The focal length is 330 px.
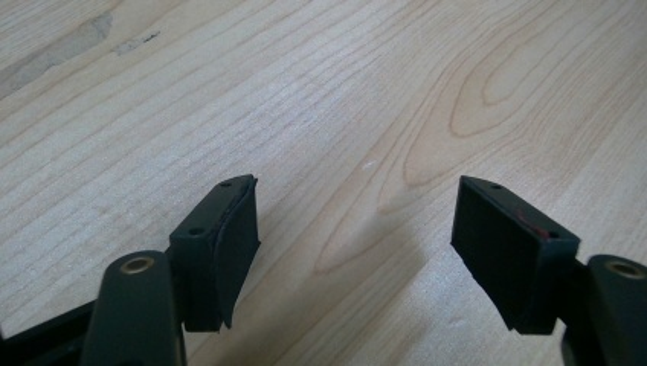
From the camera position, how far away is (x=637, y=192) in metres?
0.134

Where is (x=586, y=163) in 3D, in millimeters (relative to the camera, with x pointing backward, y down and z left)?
(-135, -8, -108)

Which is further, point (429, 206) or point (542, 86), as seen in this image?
point (542, 86)

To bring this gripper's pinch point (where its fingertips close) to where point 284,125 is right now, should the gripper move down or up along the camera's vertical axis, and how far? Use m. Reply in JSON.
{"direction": "up", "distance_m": 0.029}

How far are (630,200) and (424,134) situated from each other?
0.089m

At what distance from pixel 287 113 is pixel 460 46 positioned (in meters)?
0.082

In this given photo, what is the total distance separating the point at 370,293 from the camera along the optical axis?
11.3 cm

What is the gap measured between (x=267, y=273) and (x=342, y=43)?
95mm

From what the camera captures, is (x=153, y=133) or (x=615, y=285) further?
(x=153, y=133)

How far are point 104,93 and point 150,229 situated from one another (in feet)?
0.175

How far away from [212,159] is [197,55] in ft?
0.141

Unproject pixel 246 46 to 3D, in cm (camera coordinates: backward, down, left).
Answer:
(-13.1, -5.4, 3.1)

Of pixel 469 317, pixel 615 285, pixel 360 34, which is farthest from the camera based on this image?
pixel 360 34

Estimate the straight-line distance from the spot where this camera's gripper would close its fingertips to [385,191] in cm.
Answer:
1.7

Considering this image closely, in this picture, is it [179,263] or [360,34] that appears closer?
[179,263]

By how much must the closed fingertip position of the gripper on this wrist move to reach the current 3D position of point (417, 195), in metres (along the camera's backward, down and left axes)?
(-0.010, -0.003, -0.025)

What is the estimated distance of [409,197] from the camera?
0.123m

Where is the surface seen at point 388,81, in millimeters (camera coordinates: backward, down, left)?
(-134, -41, -26)

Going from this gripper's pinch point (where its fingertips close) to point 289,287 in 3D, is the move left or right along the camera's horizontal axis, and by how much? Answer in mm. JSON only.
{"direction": "left", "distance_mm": 21}

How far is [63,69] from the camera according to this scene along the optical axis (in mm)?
119

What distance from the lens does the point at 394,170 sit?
0.125m

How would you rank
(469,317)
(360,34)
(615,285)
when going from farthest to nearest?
(360,34)
(469,317)
(615,285)

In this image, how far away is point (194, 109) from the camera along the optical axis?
0.122m

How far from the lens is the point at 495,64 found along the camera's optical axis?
0.469 ft

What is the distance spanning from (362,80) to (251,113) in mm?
46

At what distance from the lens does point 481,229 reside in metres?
0.083

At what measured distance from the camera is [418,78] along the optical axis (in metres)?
0.136
